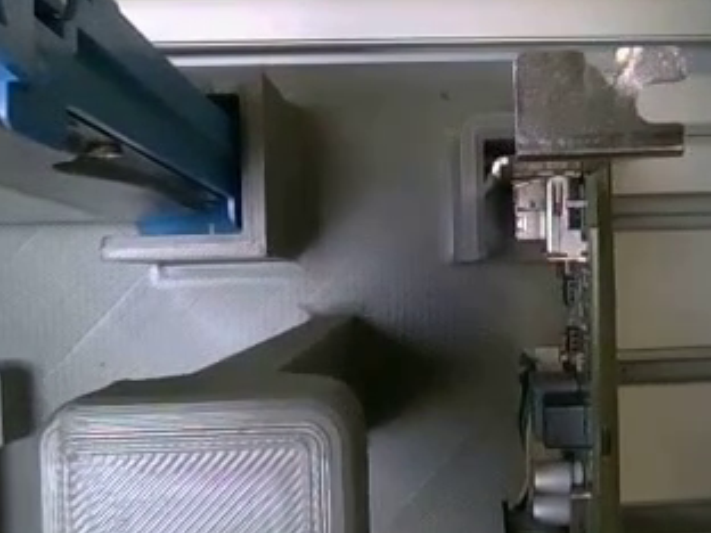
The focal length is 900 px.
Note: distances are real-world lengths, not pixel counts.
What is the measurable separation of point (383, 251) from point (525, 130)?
121 millimetres

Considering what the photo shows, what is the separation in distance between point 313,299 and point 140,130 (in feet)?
0.323

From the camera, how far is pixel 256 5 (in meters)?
0.228

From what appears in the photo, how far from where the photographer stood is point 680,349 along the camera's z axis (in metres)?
0.219

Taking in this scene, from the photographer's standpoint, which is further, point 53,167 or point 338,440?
point 53,167

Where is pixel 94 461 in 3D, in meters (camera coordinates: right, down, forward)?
(-0.022, 0.017, 0.080)

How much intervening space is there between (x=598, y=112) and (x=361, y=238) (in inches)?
4.91

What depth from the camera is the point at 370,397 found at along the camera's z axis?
218 mm

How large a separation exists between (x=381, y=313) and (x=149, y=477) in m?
0.141

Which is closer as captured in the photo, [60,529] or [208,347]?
[60,529]

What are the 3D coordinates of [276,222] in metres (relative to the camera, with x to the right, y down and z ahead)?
(-0.016, -0.009, 0.192)

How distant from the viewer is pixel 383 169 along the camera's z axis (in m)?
0.219

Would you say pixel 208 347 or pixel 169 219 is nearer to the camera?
pixel 169 219

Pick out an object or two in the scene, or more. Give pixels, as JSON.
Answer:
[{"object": "gpu", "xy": [584, 292]}]

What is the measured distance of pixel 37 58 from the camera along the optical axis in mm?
90

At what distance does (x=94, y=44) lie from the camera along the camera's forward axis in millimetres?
107

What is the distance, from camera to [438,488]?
0.711ft

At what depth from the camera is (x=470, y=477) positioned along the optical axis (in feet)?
0.710
